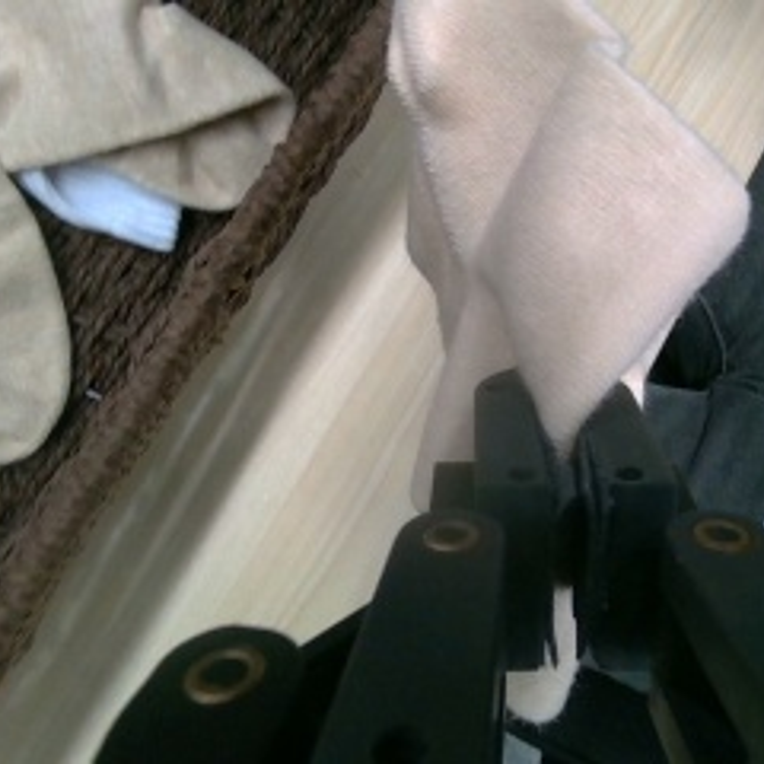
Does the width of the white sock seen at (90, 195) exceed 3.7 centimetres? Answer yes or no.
no
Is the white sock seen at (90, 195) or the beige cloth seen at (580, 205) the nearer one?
the beige cloth
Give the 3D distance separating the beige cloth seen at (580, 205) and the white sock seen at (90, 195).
188 millimetres
